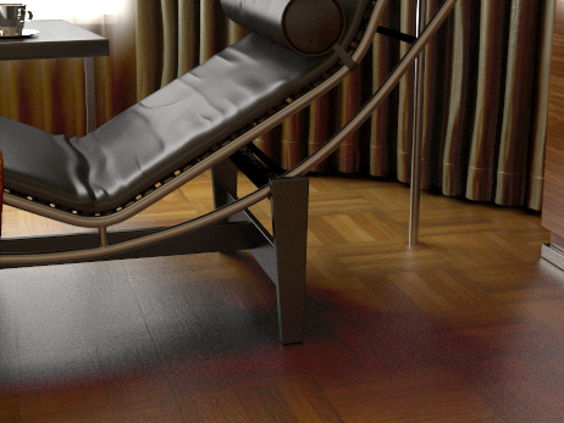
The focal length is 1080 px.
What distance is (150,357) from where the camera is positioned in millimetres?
2108

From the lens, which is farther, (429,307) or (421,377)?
(429,307)

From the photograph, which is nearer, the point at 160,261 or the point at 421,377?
the point at 421,377

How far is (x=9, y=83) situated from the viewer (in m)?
3.69

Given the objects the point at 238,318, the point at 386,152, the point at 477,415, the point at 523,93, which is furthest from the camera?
the point at 386,152

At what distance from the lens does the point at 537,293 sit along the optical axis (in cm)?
245

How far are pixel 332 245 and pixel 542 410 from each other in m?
1.00

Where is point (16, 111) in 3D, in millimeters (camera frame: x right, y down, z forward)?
(-901, -342, 3707)

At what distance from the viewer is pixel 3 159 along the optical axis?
1970mm

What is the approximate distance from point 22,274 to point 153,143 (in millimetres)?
587

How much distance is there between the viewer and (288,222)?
2.10 metres

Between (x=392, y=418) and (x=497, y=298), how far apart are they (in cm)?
66

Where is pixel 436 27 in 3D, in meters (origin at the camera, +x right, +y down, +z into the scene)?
(0.30, -0.36, 2.10)

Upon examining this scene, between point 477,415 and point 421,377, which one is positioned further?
point 421,377

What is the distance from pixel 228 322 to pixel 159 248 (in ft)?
0.78

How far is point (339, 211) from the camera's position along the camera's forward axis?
310 centimetres

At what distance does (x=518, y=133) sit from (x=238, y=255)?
0.90 meters

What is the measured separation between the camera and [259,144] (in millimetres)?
3490

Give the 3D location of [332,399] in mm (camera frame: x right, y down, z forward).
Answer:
(91, 333, 1930)

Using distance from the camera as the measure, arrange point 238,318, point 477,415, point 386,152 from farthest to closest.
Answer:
point 386,152 > point 238,318 > point 477,415

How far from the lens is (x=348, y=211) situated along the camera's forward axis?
10.2ft

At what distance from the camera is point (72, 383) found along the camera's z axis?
1998mm

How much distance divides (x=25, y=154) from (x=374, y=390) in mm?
826
